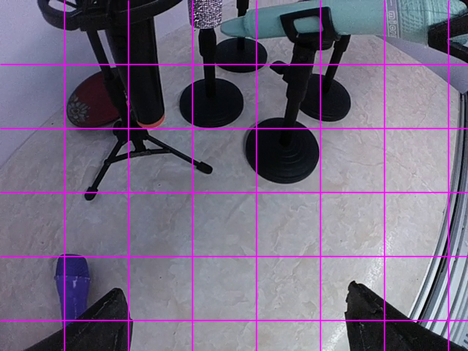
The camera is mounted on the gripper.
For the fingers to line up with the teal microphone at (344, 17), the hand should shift 8.7 centimeters to the right.
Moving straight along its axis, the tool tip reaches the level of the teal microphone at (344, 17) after 14.3 centimeters.
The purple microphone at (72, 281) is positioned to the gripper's left.
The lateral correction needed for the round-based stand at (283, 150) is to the right.
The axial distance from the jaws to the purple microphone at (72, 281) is 10.7 centimeters.
